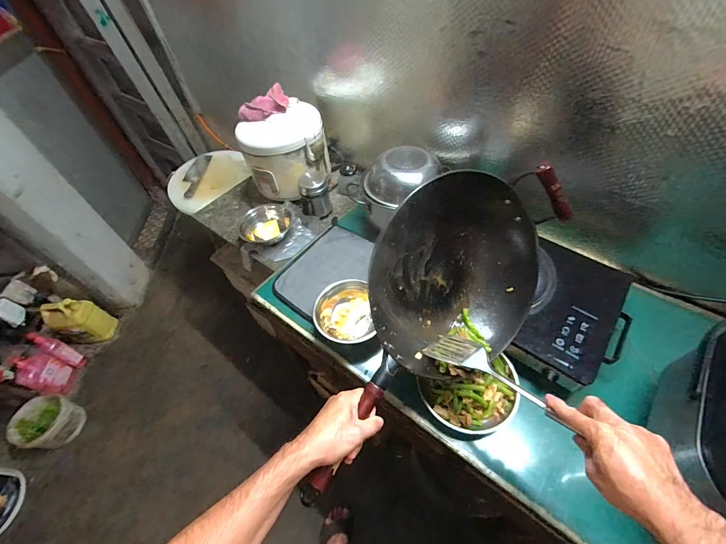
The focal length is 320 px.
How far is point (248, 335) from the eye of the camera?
168.6cm

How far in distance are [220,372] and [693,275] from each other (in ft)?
5.942

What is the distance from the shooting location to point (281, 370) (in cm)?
161.4

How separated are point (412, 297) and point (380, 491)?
3.406ft

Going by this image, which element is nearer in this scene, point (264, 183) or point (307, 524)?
point (264, 183)

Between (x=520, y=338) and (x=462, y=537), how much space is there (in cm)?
97.2

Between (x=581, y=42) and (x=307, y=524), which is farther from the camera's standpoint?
(x=307, y=524)

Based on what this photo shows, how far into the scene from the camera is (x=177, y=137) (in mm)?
1797

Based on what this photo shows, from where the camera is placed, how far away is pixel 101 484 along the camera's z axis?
1.358m

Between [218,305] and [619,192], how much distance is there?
179.2 centimetres

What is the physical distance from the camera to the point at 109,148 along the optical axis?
2.143 m

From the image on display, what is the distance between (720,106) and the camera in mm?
535

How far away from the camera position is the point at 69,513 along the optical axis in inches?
51.61

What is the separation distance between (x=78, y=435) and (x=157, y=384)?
35.3 centimetres

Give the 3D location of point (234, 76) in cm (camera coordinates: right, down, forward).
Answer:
(-53.3, -80.9, 132.8)

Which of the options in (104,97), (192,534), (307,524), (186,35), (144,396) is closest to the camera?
(192,534)

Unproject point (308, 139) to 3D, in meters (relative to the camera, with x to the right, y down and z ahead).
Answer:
(-0.159, -0.389, 0.940)

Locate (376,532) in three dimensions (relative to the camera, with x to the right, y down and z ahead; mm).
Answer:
(49, 967, 1197)

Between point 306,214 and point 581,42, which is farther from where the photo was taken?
point 306,214

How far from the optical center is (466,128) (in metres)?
0.834

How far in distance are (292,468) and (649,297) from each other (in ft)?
2.764

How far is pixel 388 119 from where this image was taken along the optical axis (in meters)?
0.978

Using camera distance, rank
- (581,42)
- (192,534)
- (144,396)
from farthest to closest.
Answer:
(144,396)
(581,42)
(192,534)
